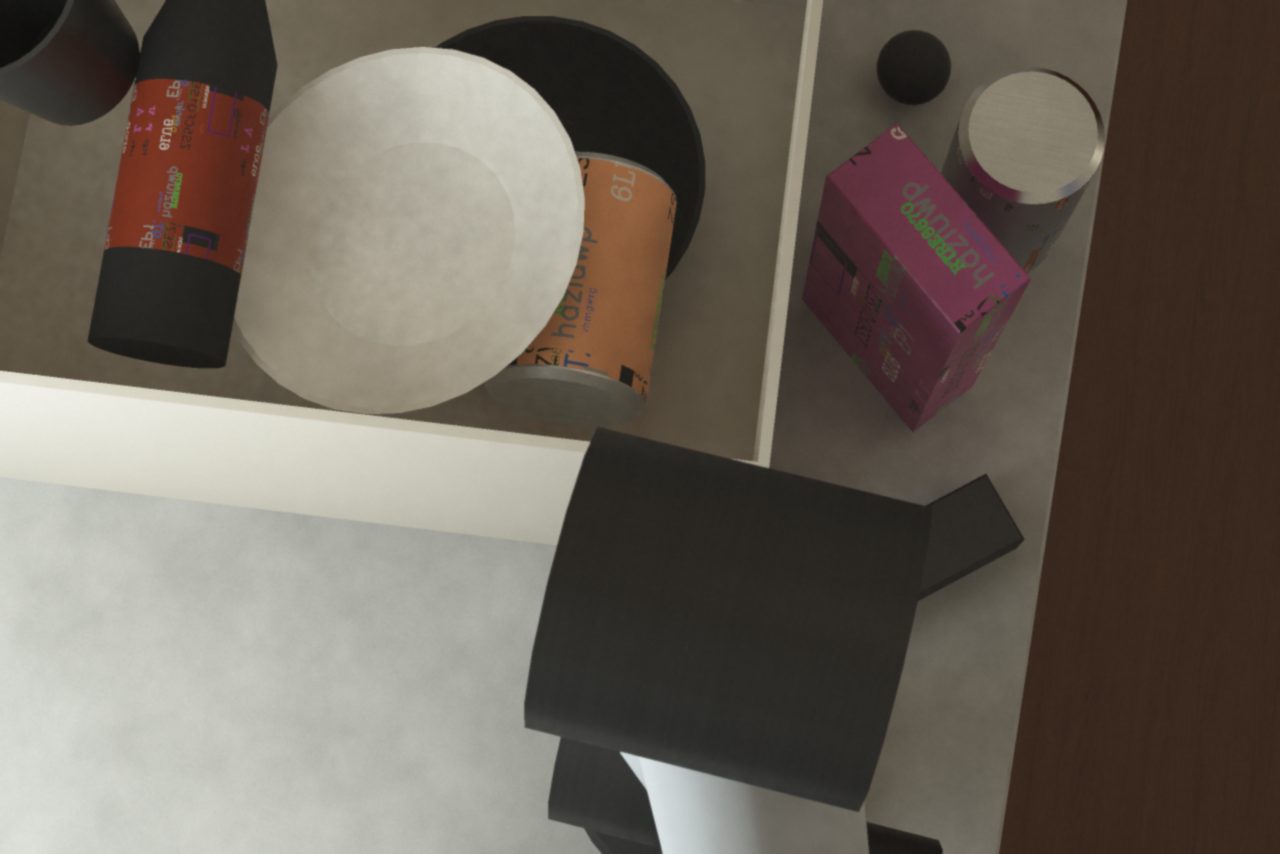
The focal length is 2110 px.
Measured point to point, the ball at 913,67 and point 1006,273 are 21.1 cm apart.
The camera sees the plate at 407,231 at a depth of 96.2 cm.
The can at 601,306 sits 93.2 cm from the camera.
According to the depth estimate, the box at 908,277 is 87.8 cm from the camera.
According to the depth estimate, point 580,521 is 60.4 cm from the camera.
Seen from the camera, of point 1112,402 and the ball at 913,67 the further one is point 1112,402.
